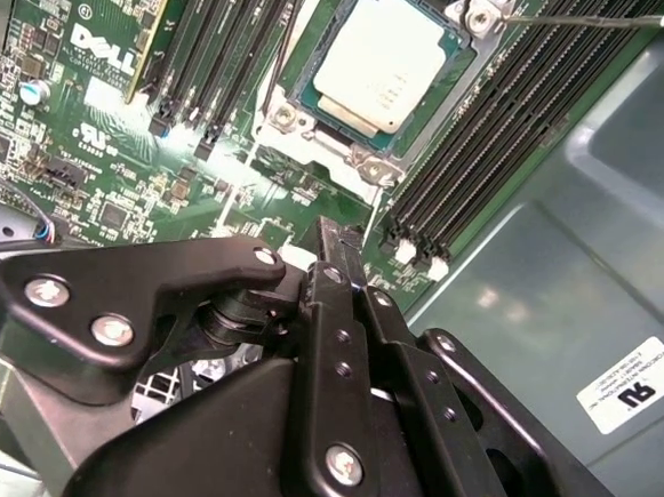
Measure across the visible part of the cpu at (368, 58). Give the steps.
Physical size ~ 4.3 cm
Edge pixels: (335, 38), (425, 93)
Size in the image = sqrt((425 - 335)**2 + (93 - 38)**2) = 105 px
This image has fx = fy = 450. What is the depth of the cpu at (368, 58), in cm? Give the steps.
Depth = focal length * physical size / size in the image = 450 * 4.3 / 105 = 18.4 cm
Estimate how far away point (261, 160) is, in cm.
20.9
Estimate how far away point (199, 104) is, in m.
0.19
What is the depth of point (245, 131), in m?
0.20
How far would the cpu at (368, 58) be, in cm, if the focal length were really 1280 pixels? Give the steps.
Depth = focal length * physical size / size in the image = 1280 * 4.3 / 105 = 52.4 cm
